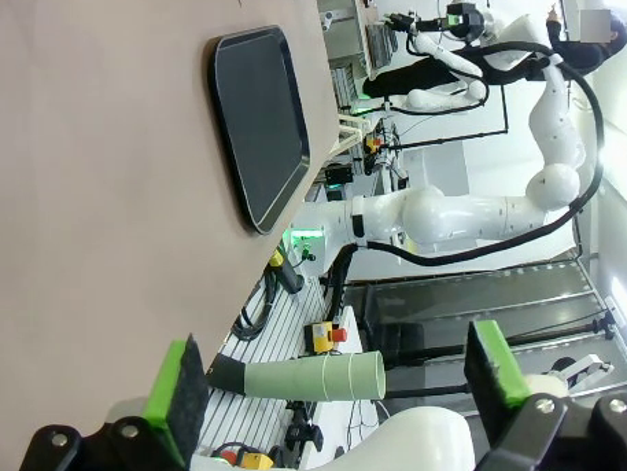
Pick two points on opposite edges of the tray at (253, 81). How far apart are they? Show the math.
Physical span ≈ 27.0 cm
Edge pixels: (241, 33), (280, 212)
Apparent span = √((280 - 241)² + (212 - 33)²) = 183 px
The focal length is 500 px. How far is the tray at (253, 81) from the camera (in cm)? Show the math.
Depth = focal length · physical span / apparent span = 500 · 27.0 / 183 = 73.8 cm
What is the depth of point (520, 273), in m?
3.57
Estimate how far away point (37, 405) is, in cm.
23.3
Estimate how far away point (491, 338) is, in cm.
12.0
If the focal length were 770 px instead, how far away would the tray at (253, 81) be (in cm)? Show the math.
Depth = focal length · physical span / apparent span = 770 · 27.0 / 183 = 113.6 cm
